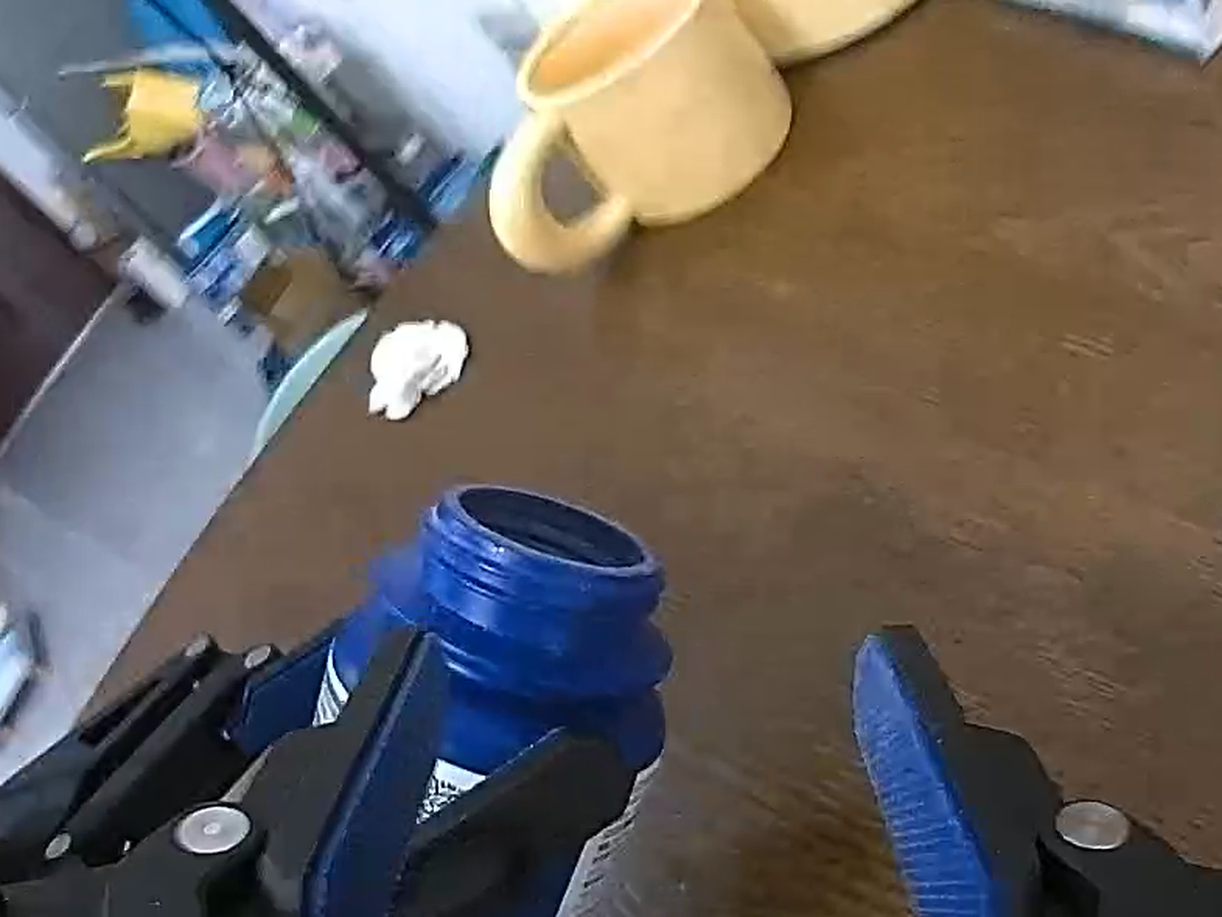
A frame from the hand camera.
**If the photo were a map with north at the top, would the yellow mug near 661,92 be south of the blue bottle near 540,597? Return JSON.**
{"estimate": "no"}

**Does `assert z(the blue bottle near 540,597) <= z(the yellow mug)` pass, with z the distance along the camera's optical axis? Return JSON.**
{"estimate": "yes"}

